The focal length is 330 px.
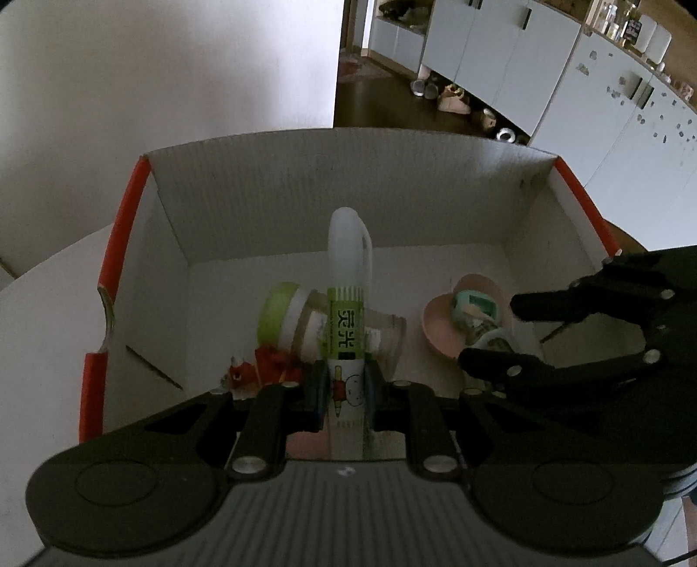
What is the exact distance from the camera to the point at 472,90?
1657 millimetres

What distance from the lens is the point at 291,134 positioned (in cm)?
15.7

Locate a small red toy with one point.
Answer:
(266, 367)

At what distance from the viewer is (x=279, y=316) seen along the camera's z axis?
17.1 centimetres

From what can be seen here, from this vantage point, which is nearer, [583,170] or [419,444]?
[419,444]

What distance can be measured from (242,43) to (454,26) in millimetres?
1578

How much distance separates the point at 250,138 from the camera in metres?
0.153

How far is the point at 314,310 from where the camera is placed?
0.175 m

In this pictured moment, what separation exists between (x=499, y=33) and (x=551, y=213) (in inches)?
73.62

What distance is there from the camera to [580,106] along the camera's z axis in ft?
3.674

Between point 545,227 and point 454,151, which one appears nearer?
point 454,151

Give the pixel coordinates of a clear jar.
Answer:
(296,323)

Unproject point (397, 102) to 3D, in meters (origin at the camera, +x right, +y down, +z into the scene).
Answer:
(0.331, -1.221, 1.843)

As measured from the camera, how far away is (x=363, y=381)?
5.63 inches

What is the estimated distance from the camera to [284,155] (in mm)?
168

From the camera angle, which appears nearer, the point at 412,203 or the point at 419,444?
the point at 419,444

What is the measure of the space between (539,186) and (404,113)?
1876 millimetres

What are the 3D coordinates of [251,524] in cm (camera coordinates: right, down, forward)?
(-1.5, 3.7, 4.1)

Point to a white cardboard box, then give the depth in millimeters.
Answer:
(331, 192), 197 millimeters

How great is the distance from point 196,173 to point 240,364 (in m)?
0.120
